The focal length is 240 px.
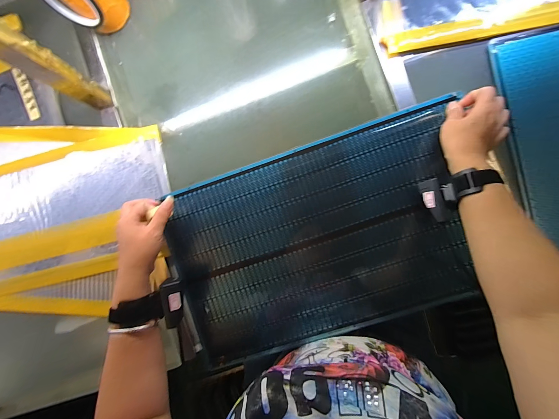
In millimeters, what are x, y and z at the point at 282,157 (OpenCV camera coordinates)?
(5, -91, 424)

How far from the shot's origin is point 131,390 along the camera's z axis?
0.323m

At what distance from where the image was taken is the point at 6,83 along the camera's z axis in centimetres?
43.6

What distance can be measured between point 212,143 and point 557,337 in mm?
491

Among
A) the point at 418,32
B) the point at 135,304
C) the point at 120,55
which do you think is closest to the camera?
the point at 135,304

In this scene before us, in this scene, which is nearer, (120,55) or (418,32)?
(418,32)

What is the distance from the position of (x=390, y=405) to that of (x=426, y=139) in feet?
1.245

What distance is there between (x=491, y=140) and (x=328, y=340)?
0.397m

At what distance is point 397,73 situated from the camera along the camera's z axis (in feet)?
1.355

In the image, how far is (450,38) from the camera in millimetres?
403

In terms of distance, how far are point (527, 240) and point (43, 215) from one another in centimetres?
71.1

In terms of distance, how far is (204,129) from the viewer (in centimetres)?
43.8

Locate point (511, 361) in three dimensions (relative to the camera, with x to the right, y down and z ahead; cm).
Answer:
(23.1, 15.2, 24.2)

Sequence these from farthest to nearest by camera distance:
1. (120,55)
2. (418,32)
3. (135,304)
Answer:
(120,55) → (418,32) → (135,304)

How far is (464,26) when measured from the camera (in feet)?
1.307

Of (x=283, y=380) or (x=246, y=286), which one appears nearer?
(x=283, y=380)

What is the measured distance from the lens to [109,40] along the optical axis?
1.463 feet

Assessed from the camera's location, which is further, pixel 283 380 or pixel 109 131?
pixel 109 131

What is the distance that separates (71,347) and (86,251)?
0.661 feet

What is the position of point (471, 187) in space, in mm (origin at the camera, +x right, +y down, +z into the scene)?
(256, -30, 323)

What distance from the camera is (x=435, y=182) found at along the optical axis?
1.232 feet

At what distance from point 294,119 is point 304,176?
0.102 meters

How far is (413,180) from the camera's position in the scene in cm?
40.8
